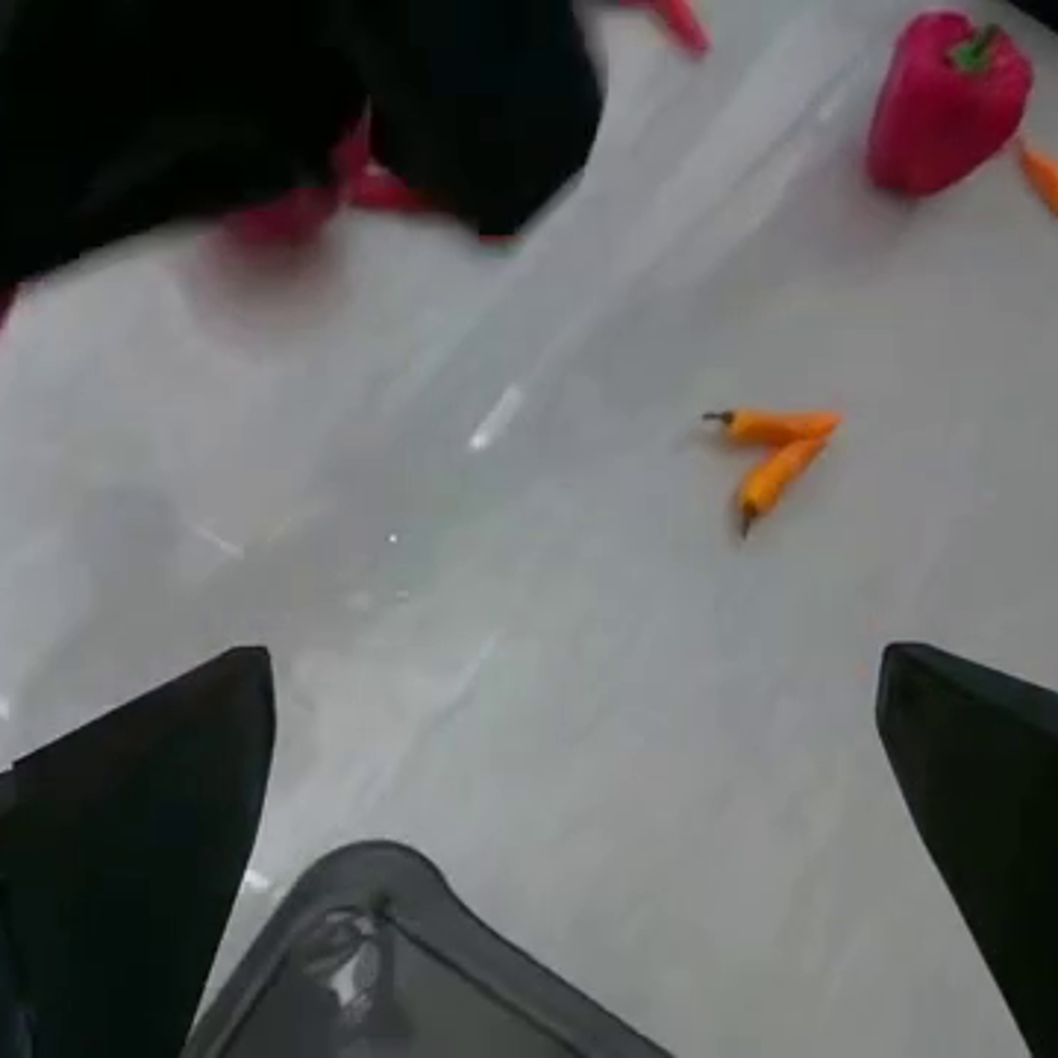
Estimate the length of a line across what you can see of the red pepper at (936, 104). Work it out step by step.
Physical size ≈ 6.3 cm
Opposite edges: (882, 88), (1014, 129)
Size in the image = √((1014 - 882)² + (129 - 88)²) = 138 px
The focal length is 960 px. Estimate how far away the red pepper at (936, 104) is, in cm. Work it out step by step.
Distance = focal length · physical size / size in the image = 960 · 6.3 / 138 = 43.8 cm
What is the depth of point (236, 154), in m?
0.140
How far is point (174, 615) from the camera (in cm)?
32.3
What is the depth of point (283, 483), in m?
0.351
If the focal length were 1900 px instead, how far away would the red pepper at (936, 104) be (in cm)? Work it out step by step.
Distance = focal length · physical size / size in the image = 1900 · 6.3 / 138 = 86.7 cm
